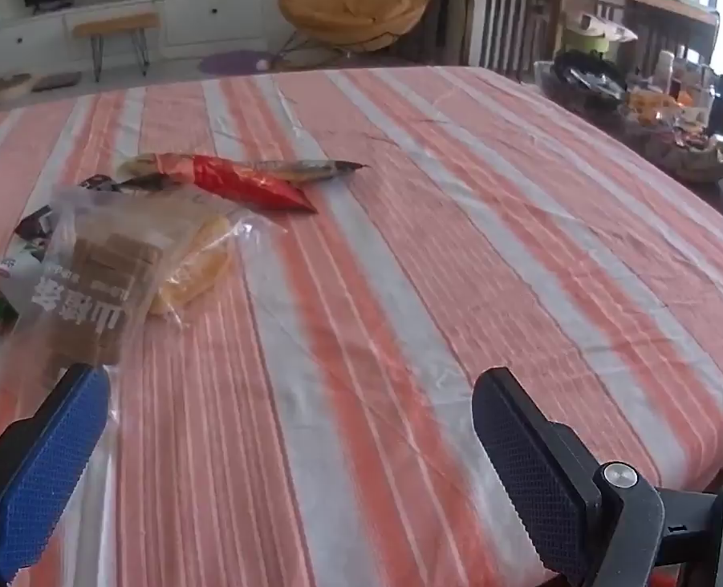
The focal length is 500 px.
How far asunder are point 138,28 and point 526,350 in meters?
2.77

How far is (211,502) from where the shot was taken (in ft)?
0.69

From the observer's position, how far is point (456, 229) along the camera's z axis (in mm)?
402

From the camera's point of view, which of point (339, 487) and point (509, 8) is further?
point (509, 8)

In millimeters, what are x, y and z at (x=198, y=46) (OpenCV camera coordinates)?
(-938, -1456, 2545)

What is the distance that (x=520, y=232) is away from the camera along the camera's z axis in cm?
40.7

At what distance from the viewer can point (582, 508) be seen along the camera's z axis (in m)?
0.07

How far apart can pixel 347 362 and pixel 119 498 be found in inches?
5.76

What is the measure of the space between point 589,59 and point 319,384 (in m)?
1.00

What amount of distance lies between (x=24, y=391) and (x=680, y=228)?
57.8 centimetres

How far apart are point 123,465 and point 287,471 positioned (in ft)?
0.27

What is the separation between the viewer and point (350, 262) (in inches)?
14.10

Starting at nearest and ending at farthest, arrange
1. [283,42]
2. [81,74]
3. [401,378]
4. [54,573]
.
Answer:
[54,573], [401,378], [81,74], [283,42]

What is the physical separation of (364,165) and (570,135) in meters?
0.31

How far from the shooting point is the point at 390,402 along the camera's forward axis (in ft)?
0.87

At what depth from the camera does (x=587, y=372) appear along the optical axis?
29.0 cm

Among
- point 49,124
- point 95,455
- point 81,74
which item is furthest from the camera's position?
point 81,74

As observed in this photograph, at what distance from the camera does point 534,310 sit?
33.1 cm

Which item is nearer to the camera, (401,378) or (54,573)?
(54,573)

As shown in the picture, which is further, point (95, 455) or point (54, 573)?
point (95, 455)

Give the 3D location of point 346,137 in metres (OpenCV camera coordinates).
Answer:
(-0.015, -0.172, 0.529)

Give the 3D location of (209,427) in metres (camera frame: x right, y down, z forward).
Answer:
(-0.076, 0.071, 0.241)

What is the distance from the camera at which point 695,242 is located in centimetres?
41.8
